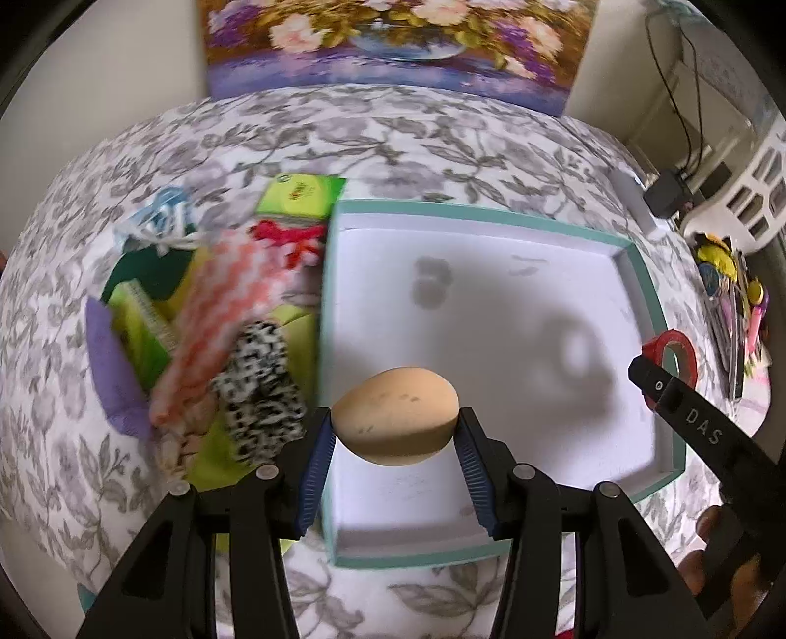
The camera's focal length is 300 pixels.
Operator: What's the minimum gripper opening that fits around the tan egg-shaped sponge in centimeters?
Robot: 4.5cm
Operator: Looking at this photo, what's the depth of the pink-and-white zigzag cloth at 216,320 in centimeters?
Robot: 14.8cm
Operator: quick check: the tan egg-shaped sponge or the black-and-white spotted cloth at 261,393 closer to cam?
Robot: the tan egg-shaped sponge
